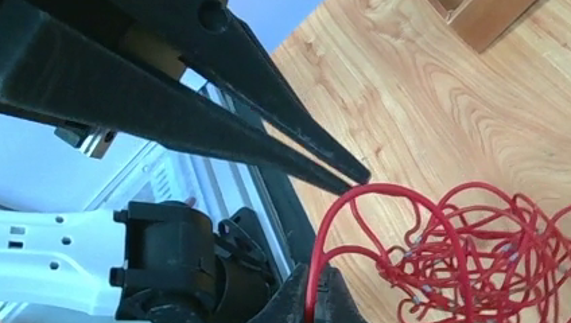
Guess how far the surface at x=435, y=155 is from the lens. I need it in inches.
17.9
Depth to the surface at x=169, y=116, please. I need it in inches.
6.4
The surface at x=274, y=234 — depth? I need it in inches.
21.4
